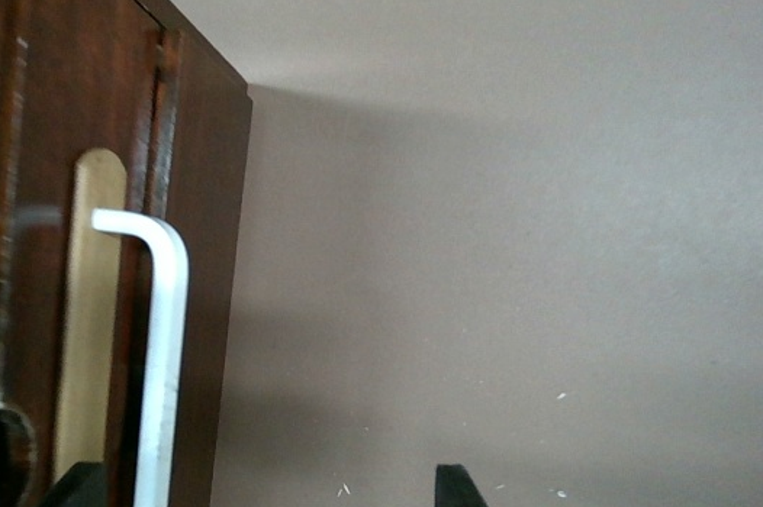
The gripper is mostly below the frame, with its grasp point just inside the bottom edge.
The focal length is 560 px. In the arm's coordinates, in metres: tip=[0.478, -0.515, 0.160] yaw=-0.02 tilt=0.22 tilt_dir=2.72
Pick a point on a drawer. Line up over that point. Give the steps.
Drawer: at (96, 362)
Going straight down, the gripper lands at: (347, 384)
Gap right in the image ≈ -0.066 m
Gap up in the image ≈ 0.035 m
Image right, in the arm's axes = (cos(yaw), sin(yaw)) = (cos(-0.02), sin(-0.02)) = (1.000, -0.020)
Image up, in the arm's axes = (-sin(yaw), cos(yaw)) = (0.020, 1.000)
Move = gap right × image right + gap up × image up = -0.066 × (1.000, -0.020) + 0.035 × (0.020, 1.000) = (-0.065, 0.036) m
Target = tip + move = (0.478, -0.515) + (-0.065, 0.036) = (0.413, -0.479) m
Length of the move = √((-0.065)² + 0.036²) = 0.074 m
Lined up before moving (within 0.02 m)? 0.074 ≥ 0.02, so no
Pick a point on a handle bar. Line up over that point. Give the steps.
Handle bar: at (158, 406)
Going straight down, the gripper lands at: (347, 384)
Gap right in the image ≈ -0.041 m
Gap up in the image ≈ 0.021 m (as if seen from straight overhead; perspective puts the point's pixel below the landing spot)
Image right, in the arm's axes = (cos(yaw), sin(yaw)) = (cos(-0.02), sin(-0.02)) = (1.000, -0.020)
Image up, in the arm's axes = (-sin(yaw), cos(yaw)) = (0.020, 1.000)
Move = gap right × image right + gap up × image up = -0.041 × (1.000, -0.020) + 0.021 × (0.020, 1.000) = (-0.041, 0.022) m
Target = tip + move = (0.478, -0.515) + (-0.041, 0.022) = (0.437, -0.493) m
Length of the move = √((-0.041)² + 0.022²) = 0.047 m
Lined up before moving (within 0.02 m)? 0.047 ≥ 0.02, so no
